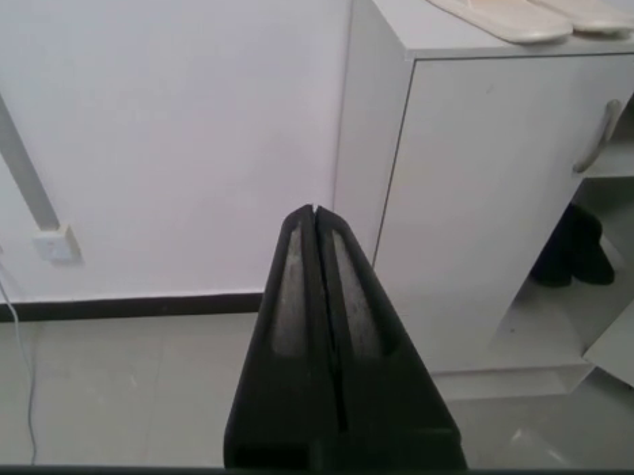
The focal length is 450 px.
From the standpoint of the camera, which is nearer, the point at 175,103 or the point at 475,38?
the point at 475,38

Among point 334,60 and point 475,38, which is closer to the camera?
point 475,38

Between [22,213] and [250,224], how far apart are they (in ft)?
1.38

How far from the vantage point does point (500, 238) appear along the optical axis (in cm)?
59.2

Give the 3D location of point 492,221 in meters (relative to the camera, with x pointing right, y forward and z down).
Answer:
(0.214, 0.569, -0.019)

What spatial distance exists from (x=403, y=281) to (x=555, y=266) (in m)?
0.30

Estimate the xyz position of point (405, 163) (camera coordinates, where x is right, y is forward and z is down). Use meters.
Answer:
(0.092, 0.479, -0.078)

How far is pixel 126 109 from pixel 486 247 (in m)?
0.56

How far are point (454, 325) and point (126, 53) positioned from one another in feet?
2.11

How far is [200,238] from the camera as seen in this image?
34.21 inches

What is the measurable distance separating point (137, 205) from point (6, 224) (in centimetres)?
25.4

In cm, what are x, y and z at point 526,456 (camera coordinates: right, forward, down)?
(40.5, 89.4, 42.7)

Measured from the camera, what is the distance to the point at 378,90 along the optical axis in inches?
19.62

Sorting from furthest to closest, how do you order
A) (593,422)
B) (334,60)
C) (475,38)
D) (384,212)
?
(593,422), (334,60), (384,212), (475,38)

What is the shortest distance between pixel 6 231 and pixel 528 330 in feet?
3.39

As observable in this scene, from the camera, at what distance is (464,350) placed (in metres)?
0.80

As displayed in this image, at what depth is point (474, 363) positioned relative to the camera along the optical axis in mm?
834

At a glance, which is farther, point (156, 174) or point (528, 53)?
point (156, 174)

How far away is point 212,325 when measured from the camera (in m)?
1.00

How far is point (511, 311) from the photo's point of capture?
0.94 meters

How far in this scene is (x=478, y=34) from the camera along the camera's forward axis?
1.382 feet

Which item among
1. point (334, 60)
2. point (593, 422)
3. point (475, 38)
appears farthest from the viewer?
point (593, 422)

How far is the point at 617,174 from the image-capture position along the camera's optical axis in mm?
630
